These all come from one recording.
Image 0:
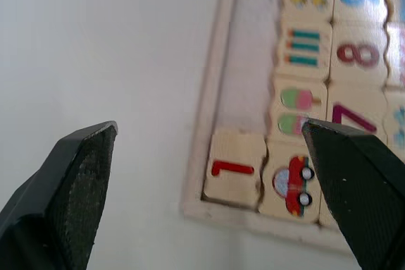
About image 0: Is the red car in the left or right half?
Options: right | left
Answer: right
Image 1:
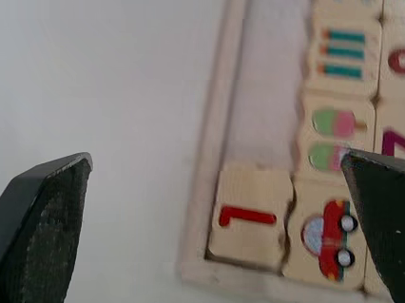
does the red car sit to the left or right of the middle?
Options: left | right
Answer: right
